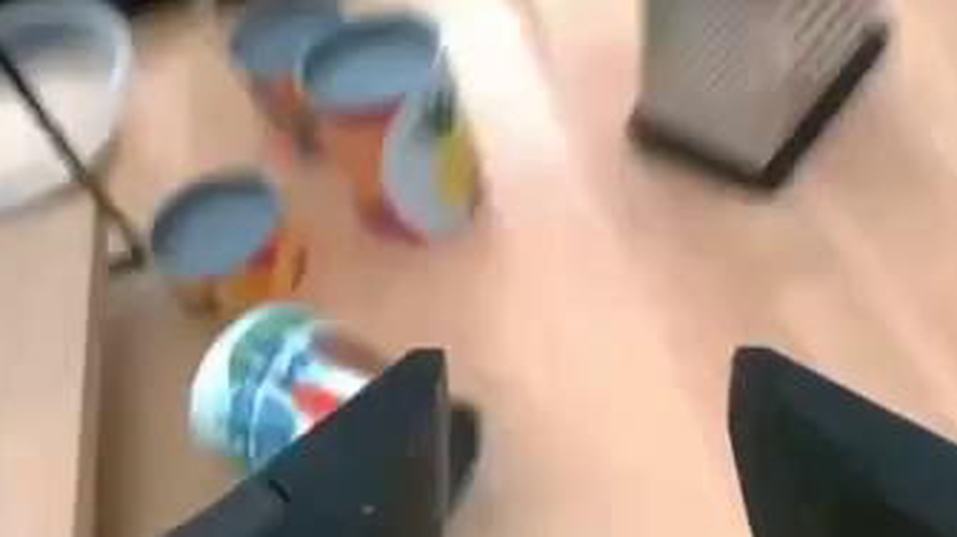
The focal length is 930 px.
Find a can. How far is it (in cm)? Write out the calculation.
Position in the image: (378, 84)
Endpoints: (356, 20), (429, 239)
Apparent size = √((429 − 356)² + (239 − 20)²) = 231 px
True size ≈ 10.2 cm
Distance = focal length × true size / apparent size = 930 × 10.2 / 231 = 41.1 cm
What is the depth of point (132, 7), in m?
0.61
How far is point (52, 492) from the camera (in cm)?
31.7
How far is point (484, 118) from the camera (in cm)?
48.0
